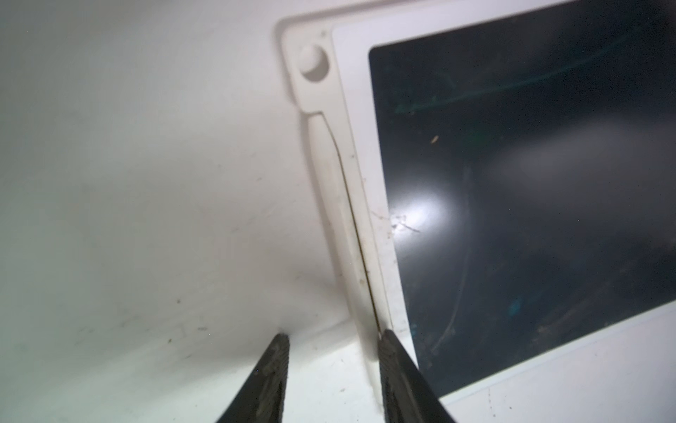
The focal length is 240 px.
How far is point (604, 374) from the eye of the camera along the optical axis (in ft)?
0.431

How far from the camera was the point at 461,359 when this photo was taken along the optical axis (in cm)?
11.0

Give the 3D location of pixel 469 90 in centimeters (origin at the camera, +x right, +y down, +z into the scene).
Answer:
(4.5, -3.7, 7.9)

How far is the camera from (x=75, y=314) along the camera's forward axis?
0.247ft

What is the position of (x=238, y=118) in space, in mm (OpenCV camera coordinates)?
(-27, -24, 67)

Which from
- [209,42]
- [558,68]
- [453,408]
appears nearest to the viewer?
[209,42]

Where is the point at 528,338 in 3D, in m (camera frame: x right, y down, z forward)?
(0.092, 0.057, 0.112)

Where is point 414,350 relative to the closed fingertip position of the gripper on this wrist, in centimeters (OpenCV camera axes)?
(3.5, 0.7, 0.7)

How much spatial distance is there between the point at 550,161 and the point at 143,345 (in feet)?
0.528

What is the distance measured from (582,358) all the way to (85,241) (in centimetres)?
21.9

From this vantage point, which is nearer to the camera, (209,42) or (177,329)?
(209,42)

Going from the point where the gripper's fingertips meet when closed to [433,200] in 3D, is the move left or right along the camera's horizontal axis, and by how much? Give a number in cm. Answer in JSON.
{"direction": "right", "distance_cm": 3.7}

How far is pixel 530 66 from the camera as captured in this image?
0.260ft

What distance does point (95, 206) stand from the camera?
0.067 meters

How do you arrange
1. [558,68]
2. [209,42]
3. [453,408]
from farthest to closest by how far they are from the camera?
[453,408] > [558,68] > [209,42]

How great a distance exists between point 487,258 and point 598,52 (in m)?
0.077

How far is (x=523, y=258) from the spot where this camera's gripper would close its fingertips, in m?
0.085

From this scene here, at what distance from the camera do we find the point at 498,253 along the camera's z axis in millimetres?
97

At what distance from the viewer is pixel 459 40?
0.075 meters

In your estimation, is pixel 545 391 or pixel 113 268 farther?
pixel 545 391

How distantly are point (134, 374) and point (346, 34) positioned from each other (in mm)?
129

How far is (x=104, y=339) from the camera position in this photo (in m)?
0.080

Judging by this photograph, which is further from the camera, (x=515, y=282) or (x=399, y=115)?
(x=515, y=282)

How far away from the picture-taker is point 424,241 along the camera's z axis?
0.091 meters

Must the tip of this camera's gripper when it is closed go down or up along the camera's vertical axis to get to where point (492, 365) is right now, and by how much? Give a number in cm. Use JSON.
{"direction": "down", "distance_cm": 2.0}

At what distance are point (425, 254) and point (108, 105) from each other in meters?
0.107

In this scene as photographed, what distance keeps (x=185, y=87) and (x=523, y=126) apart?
108mm
